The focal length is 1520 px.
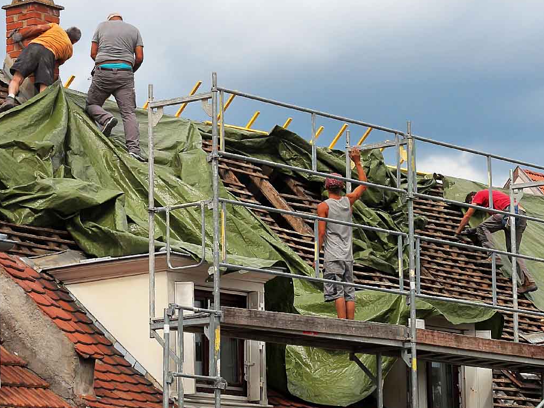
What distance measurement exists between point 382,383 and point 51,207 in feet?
12.3

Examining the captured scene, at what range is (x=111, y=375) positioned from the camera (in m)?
14.0

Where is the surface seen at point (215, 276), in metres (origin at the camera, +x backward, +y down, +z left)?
(-13.08, 0.62, 0.48)

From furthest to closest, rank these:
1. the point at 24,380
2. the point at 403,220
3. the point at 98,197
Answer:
the point at 403,220
the point at 98,197
the point at 24,380

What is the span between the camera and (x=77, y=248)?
1543 centimetres

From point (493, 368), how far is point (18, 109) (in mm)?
6007

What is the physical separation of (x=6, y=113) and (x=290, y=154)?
4.21 meters

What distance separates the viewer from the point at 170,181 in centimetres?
1684

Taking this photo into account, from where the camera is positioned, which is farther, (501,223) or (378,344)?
(501,223)

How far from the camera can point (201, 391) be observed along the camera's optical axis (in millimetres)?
14788

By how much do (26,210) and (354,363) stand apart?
3746 mm

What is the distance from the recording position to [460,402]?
17.8 meters

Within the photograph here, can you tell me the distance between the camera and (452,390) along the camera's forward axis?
58.5 feet

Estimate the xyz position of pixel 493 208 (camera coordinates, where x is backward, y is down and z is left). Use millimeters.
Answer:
(-18278, 55, -2666)

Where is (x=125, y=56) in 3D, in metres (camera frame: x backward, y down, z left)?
(-18.05, -1.74, 1.73)

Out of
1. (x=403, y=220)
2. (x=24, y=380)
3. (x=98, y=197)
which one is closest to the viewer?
(x=24, y=380)

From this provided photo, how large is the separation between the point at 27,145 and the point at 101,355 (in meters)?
2.86

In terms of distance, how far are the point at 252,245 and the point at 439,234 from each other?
470 centimetres

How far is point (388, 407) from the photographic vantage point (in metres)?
17.1

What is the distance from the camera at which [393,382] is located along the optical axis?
672 inches

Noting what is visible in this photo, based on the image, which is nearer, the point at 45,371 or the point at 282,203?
the point at 45,371

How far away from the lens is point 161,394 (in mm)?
14097
